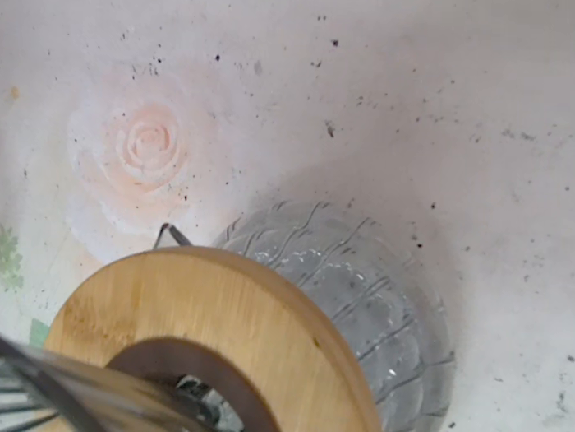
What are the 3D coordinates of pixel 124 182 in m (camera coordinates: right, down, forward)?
(-0.081, -0.014, 0.265)

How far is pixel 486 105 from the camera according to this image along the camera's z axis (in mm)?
207

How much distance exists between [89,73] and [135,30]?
3.2cm

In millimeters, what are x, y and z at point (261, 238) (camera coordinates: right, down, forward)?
(-13, 10, 240)

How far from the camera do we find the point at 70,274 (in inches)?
11.08

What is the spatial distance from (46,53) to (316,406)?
233 millimetres

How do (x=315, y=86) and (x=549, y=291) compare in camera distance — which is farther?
(x=315, y=86)

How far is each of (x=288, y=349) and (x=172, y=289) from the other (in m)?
0.03

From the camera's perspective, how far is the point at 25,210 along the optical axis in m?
0.29

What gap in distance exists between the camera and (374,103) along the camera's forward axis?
221 millimetres

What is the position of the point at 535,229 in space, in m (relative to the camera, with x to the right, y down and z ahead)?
(0.086, 0.006, 0.204)

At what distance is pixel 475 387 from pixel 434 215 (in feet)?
0.21

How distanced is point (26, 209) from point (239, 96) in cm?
13.7

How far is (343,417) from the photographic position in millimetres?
119

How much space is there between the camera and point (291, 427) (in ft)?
0.40

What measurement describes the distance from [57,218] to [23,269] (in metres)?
0.04

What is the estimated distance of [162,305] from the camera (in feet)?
0.43

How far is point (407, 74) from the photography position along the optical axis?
0.708 ft

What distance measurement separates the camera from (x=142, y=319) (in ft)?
0.44
